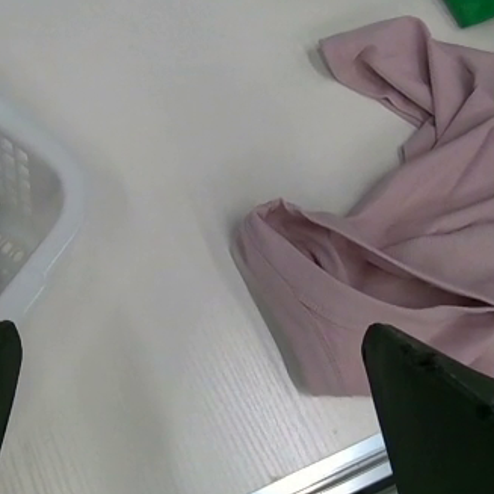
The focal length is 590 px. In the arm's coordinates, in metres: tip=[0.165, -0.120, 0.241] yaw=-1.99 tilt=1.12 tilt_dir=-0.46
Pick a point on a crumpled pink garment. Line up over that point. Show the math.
Crumpled pink garment: at (475, 228)
Going straight down, the gripper lands at: (169, 384)
Error right in the picture ≈ 0.201 m
Error up in the picture ≈ 0.103 m
Picture right, in the arm's axes = (cos(yaw), sin(yaw)) = (cos(-1.99), sin(-1.99)) = (-0.407, -0.913)
Picture up, in the arm's axes = (-sin(yaw), cos(yaw)) = (0.913, -0.407)
Move = error right × picture right + error up × picture up = 0.201 × (-0.407, -0.913) + 0.103 × (0.913, -0.407) = (0.012, -0.225) m
Target = tip + move = (0.165, -0.120) + (0.012, -0.225) = (0.177, -0.345) m
Length of the move = √(0.012² + (-0.225)²) = 0.225 m
Lined up before the move (within 0.02 m)? 0.225 ≥ 0.02, so no
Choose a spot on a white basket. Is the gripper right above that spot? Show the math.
White basket: at (23, 151)
Going straight down, the gripper lands at: (169, 384)
Error right in the picture ≈ -0.081 m
Error up in the picture ≈ 0.113 m
Picture right, in the arm's axes = (cos(yaw), sin(yaw)) = (cos(-1.99), sin(-1.99)) = (-0.407, -0.913)
Picture up, in the arm's axes = (-sin(yaw), cos(yaw)) = (0.913, -0.407)
Move = error right × picture right + error up × picture up = -0.081 × (-0.407, -0.913) + 0.113 × (0.913, -0.407) = (0.136, 0.028) m
Target = tip + move = (0.165, -0.120) + (0.136, 0.028) = (0.301, -0.092) m
Length of the move = √(0.136² + 0.028²) = 0.139 m
Lined up (within 0.02 m)? 0.139 ≥ 0.02, so no
